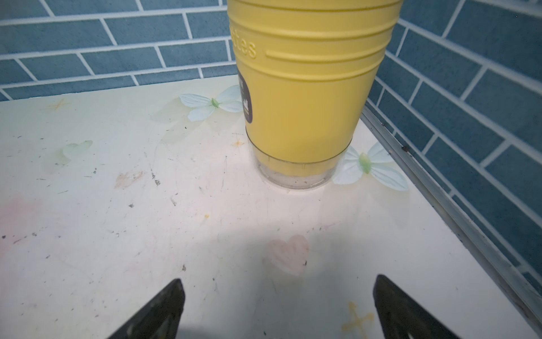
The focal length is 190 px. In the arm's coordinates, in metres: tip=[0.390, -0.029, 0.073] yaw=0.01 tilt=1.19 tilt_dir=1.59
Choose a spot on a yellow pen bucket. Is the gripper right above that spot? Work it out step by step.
Yellow pen bucket: at (305, 87)
Where the gripper would land: (275, 307)
Offset right in the picture ≈ 0.019 m
Offset up in the picture ≈ 0.092 m
Picture right, in the arm's axes = (cos(yaw), sin(yaw)) = (cos(0.01), sin(0.01)) = (1.000, 0.010)
Picture up, in the arm's axes = (-sin(yaw), cos(yaw)) = (-0.010, 1.000)
Move = offset right · picture right + offset up · picture up = 0.019 · (1.000, 0.010) + 0.092 · (-0.010, 1.000) = (0.018, 0.092) m
New position = tip + move = (0.390, -0.029) + (0.018, 0.092) = (0.408, 0.063) m
Length of the move = √(0.018² + 0.092²) = 0.094 m
Lined up (within 0.02 m)? 0.094 ≥ 0.02, so no
